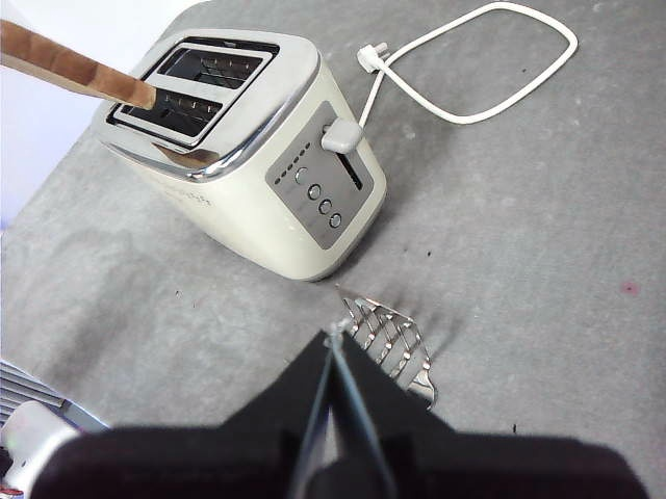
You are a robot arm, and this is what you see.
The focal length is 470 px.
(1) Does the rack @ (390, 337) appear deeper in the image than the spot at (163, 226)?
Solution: nope
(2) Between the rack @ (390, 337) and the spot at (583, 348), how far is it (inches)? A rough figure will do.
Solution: 6
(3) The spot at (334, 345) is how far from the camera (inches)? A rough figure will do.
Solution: 5
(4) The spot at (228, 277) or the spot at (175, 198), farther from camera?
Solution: spot at (228, 277)
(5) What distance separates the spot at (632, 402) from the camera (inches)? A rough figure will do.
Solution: 12
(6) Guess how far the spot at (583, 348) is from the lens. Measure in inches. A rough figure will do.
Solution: 13
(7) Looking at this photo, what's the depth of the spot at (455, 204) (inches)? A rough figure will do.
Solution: 18
